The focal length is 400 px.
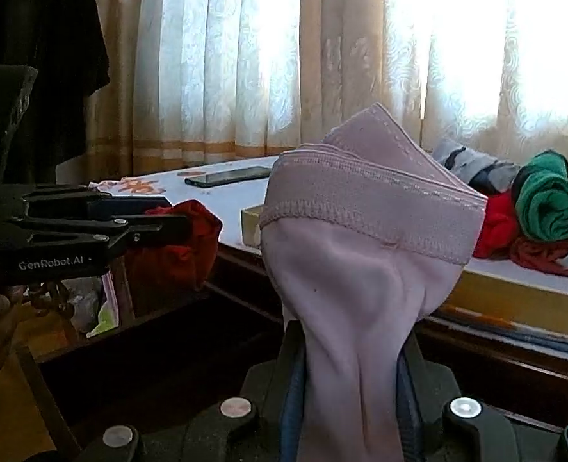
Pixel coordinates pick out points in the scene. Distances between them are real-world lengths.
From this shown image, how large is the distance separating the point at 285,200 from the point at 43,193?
0.203 m

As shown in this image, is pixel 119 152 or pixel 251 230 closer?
pixel 251 230

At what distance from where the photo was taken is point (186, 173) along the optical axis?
2.282 ft

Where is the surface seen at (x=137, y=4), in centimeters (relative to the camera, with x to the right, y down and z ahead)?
(-65.2, -93.7, 137.1)

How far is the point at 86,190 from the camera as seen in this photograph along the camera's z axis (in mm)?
253

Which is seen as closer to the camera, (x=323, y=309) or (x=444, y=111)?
(x=323, y=309)

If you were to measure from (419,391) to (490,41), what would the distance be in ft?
2.361

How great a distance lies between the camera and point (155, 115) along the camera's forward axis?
137.1 centimetres

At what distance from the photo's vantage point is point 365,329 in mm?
99

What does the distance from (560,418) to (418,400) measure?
16.6 cm

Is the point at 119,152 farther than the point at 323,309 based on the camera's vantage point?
Yes

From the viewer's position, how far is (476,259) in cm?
29.1

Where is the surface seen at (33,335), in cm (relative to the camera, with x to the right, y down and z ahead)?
(-106.9, 42.5, 135.9)

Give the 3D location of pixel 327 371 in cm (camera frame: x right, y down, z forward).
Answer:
(1.1, 3.7, 9.8)

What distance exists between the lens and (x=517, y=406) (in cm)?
18.2

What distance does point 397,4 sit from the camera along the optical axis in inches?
26.66

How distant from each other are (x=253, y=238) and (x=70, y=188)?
158 millimetres

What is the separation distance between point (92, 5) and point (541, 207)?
4.549 feet

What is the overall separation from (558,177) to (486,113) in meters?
0.484

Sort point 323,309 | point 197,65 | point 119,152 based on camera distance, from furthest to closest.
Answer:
point 119,152 → point 197,65 → point 323,309

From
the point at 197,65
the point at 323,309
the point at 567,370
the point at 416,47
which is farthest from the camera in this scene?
the point at 197,65

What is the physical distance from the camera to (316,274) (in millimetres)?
104

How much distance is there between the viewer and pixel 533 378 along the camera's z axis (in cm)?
16.8
